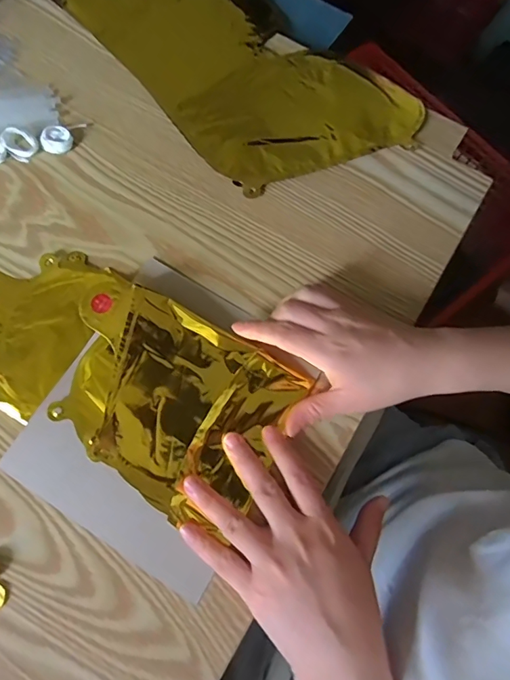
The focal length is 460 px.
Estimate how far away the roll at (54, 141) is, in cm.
41.6
